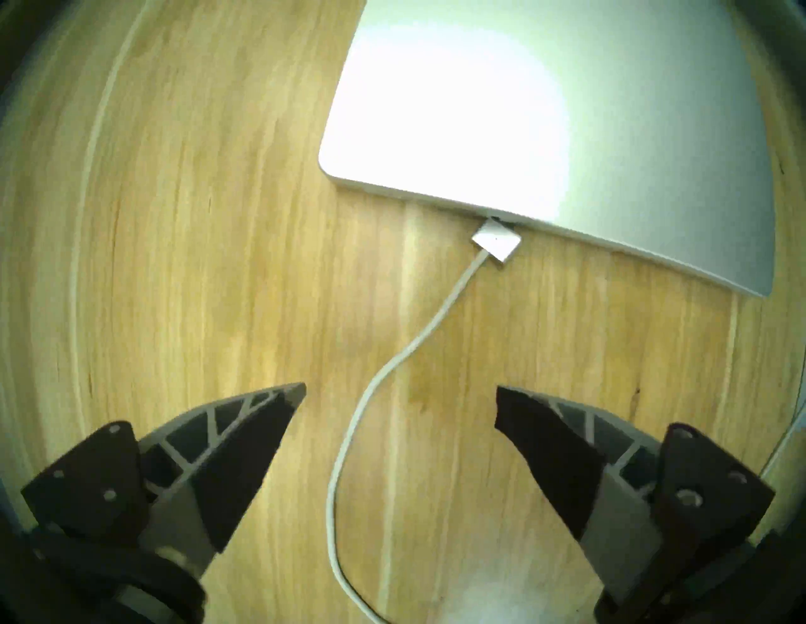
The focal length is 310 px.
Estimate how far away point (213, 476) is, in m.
0.063
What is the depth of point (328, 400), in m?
0.135
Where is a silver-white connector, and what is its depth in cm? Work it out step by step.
Pixel: (493, 237)
Edge pixels: (481, 226), (513, 251)
Size in pixels = √((513 − 481)² + (251 − 226)²) = 41 px
Real size ≈ 1.6 cm
Depth = focal length × real size ÷ size in pixels = 310 × 1.6 ÷ 41 = 12.1 cm
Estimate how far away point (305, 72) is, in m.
0.132
